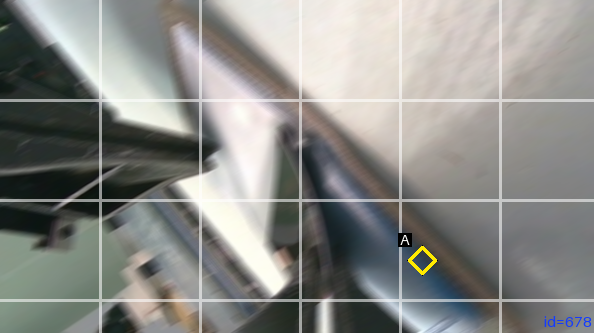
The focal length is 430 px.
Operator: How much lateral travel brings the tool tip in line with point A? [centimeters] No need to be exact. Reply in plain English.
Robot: 3 centimetres to the right to line up with point A.
